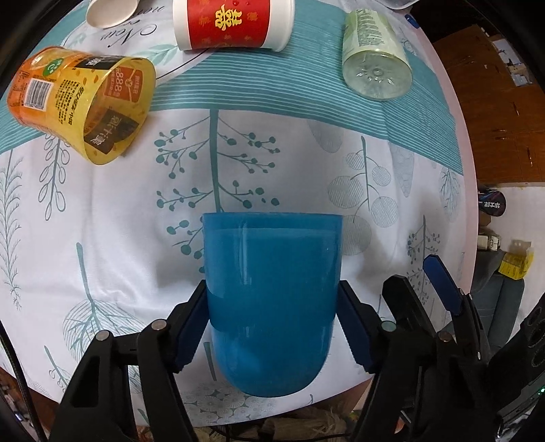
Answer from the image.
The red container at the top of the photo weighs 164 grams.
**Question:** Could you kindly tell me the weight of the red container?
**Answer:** 164 grams

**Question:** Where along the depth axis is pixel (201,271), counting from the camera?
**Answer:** 0.126 m

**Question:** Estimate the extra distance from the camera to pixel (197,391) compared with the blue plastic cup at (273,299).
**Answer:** 0.042 m

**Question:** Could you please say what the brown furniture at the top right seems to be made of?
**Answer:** It seems to be made of wood.

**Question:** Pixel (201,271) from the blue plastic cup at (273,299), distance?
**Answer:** 0.061 m

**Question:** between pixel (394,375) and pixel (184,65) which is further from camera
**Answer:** pixel (184,65)

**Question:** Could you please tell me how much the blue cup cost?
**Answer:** I can't tell from the photo.

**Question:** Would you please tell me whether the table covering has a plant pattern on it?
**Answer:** Yes, it does.

